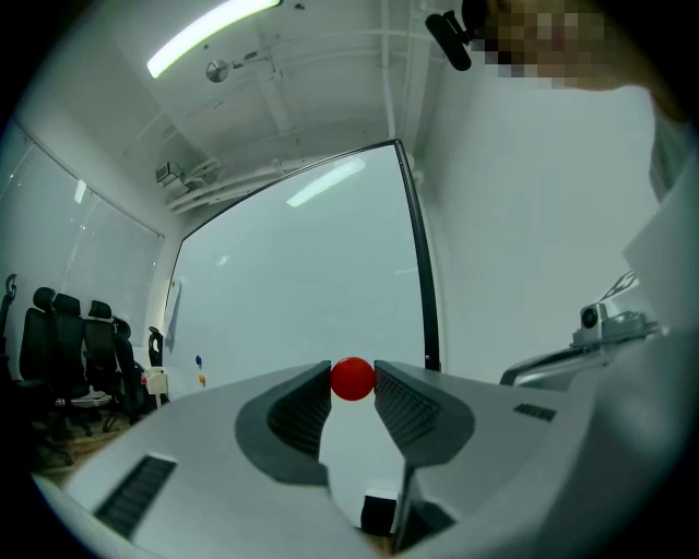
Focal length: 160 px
1. I need the depth offset of the point at (493,353) relative to the big whiteboard seen at (295,284), please. Report lengths in meters. Format: JSON
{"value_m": 0.521}
2. how far away is the point at (250,253) from the camera in this shot
Report lengths in meters. Format: JSON
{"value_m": 0.398}
3. Looking at this photo, is the point at (402,134) farther from the camera than the point at (304,310)? Format: JSON
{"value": true}
